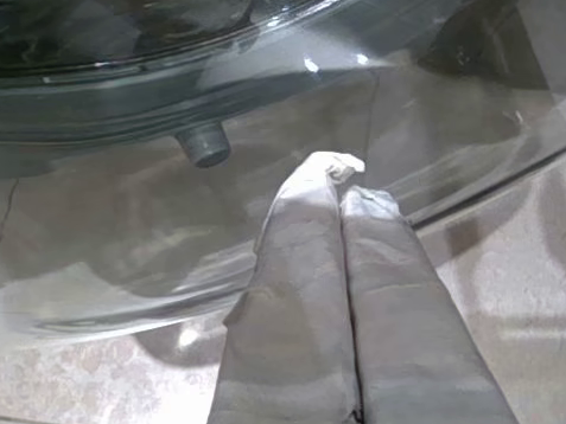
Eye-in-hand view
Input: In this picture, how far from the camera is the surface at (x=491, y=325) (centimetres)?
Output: 69.8 cm
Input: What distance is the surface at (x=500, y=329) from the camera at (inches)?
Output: 27.4 in
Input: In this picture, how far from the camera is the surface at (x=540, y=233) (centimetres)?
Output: 72.6 cm
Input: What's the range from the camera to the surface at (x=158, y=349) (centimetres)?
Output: 67.9 cm
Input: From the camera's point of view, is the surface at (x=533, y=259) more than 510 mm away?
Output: yes
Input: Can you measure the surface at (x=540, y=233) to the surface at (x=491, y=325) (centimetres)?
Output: 10.1 cm
